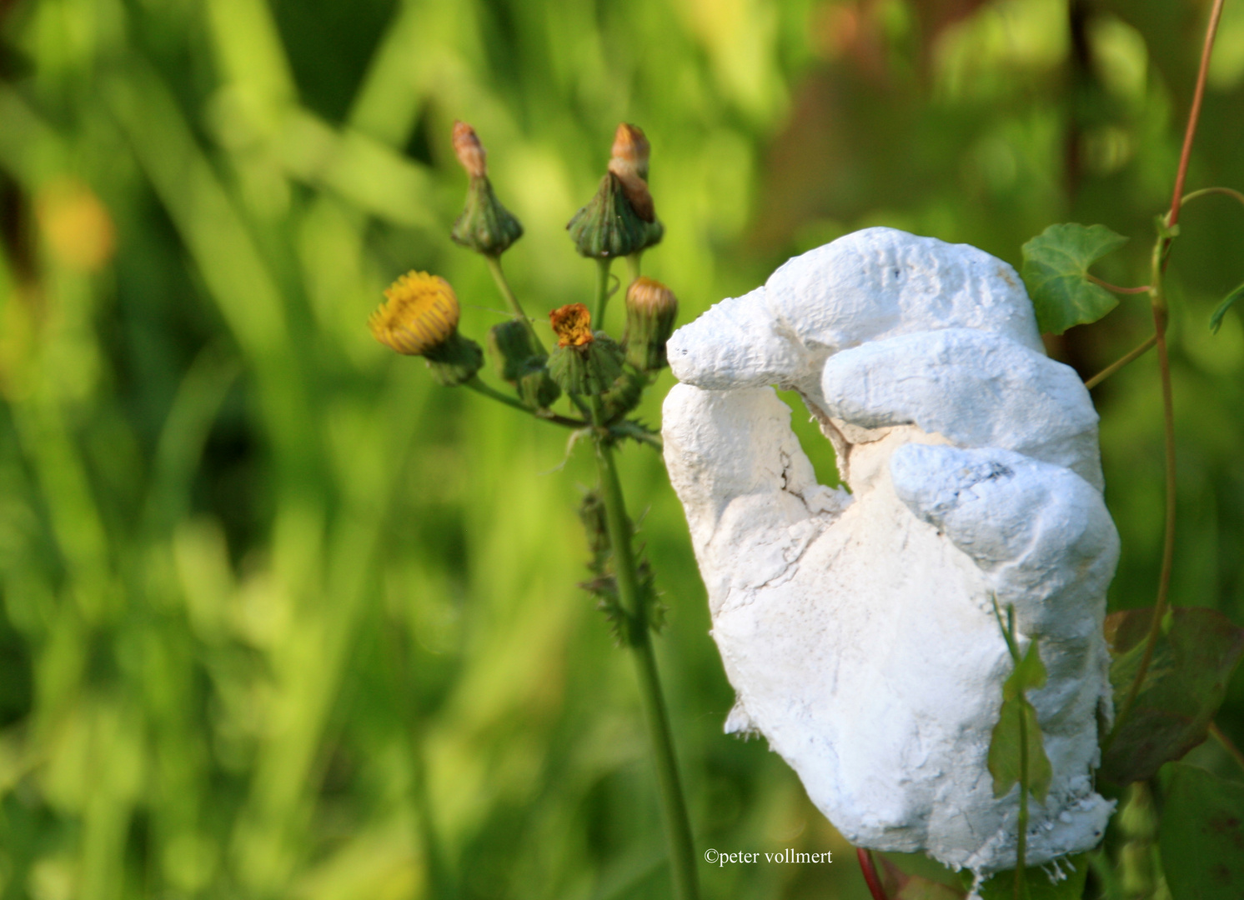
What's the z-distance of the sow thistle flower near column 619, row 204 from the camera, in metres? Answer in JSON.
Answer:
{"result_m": 0.214}
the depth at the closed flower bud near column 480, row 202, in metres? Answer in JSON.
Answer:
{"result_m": 0.224}
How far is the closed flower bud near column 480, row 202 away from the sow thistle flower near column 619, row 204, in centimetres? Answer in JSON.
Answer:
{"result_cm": 2.4}
